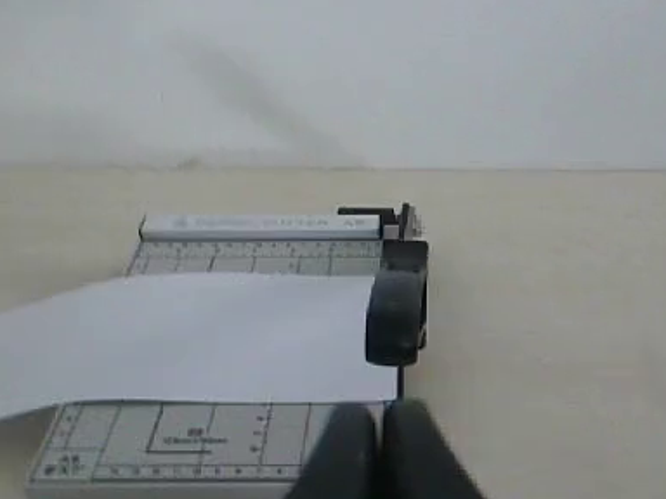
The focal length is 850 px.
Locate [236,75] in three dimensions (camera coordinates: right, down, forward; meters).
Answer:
(-0.080, -0.146, 0.718)

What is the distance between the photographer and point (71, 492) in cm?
42.8

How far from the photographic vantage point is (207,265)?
22.46 inches

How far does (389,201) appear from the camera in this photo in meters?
0.697

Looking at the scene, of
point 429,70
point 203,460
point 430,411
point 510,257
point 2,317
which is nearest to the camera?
point 203,460

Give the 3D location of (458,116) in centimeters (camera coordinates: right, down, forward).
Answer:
(10.6, -11.2, 71.0)

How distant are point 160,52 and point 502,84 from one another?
283mm

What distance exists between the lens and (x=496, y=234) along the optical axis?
648 millimetres

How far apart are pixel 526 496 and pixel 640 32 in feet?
1.254

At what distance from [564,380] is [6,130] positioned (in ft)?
1.783

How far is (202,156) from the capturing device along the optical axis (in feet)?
2.539

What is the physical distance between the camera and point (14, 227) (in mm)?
700

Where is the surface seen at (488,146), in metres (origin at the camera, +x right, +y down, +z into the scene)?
(0.133, -0.088, 0.724)

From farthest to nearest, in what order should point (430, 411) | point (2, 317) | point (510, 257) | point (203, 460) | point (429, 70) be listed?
point (429, 70) > point (510, 257) > point (2, 317) > point (430, 411) > point (203, 460)

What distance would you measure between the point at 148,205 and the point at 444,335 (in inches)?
11.51

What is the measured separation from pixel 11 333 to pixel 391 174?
1.113 feet

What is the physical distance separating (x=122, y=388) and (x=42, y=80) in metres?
0.375

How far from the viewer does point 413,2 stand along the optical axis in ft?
2.149

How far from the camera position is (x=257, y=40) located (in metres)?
0.696

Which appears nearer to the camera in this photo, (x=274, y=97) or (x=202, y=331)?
(x=202, y=331)

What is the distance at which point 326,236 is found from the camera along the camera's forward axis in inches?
23.15

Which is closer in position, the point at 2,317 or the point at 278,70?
the point at 2,317

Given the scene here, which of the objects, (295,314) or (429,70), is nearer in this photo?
(295,314)
